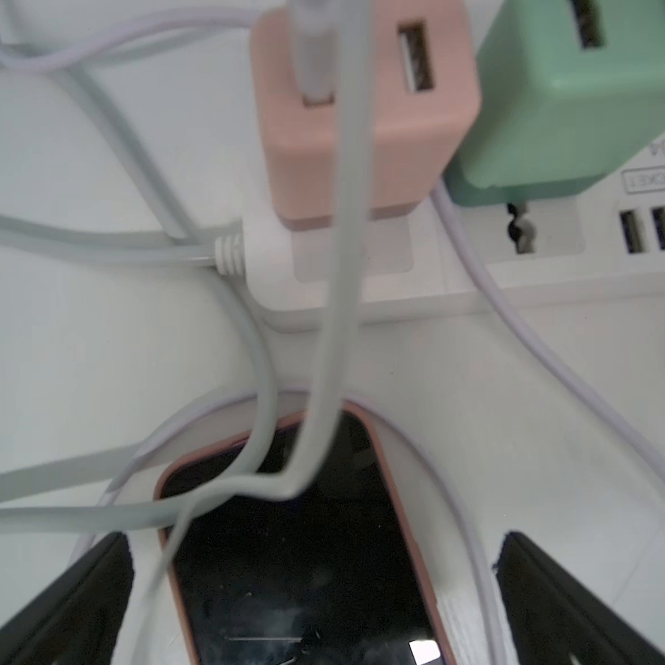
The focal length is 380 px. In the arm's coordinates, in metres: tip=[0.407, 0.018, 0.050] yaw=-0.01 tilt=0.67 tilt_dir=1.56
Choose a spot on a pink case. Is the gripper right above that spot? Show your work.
Pink case: pixel (308, 582)
Spot straight below the gripper: (315, 526)
Gap right in the image ≈ -0.003 m
Gap up in the image ≈ -0.015 m
Image right, in the arm's axes = (cos(yaw), sin(yaw)) = (cos(-0.01), sin(-0.01)) = (1.000, -0.010)
Image up, in the arm's axes = (-sin(yaw), cos(yaw)) = (0.010, 1.000)
Move = gap right × image right + gap up × image up = -0.003 × (1.000, -0.010) + (-0.015) × (0.010, 1.000) = (-0.003, -0.015) m
Target = tip + move = (0.407, 0.018) + (-0.003, -0.015) = (0.404, 0.003) m
Length of the move = √((-0.003)² + (-0.015)²) = 0.015 m
Lined up (within 0.02 m)? 0.015 < 0.02, so yes
